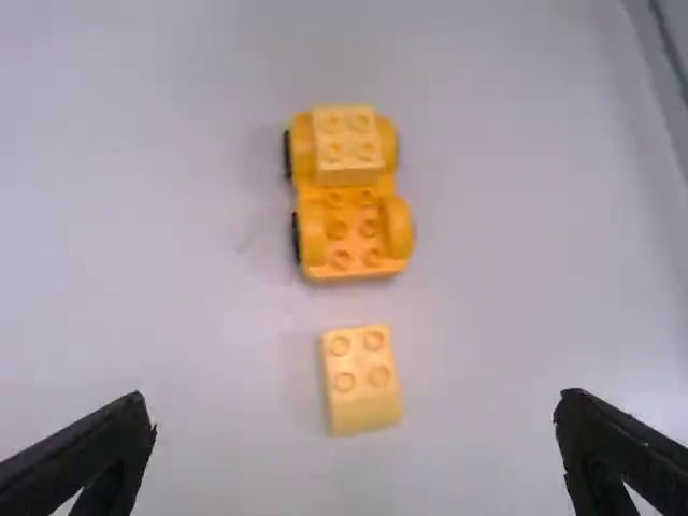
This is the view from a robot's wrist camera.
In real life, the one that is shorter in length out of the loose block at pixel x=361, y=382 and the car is the loose block.
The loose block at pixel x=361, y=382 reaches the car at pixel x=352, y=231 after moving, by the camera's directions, 0 cm to the left, 7 cm up and 2 cm forward.
